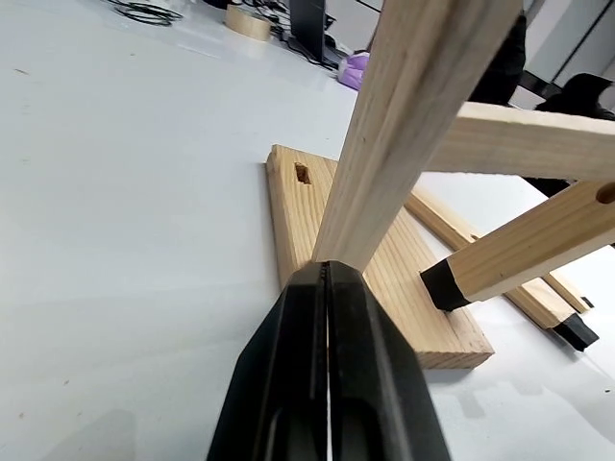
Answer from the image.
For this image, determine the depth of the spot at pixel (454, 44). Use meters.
0.065 m
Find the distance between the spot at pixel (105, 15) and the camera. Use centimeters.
47.8 cm
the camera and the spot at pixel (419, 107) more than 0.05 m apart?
Yes
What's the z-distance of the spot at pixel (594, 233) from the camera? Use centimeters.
15.2 cm
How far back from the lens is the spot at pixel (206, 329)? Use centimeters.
14.8 cm
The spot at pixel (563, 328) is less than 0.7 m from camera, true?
Yes
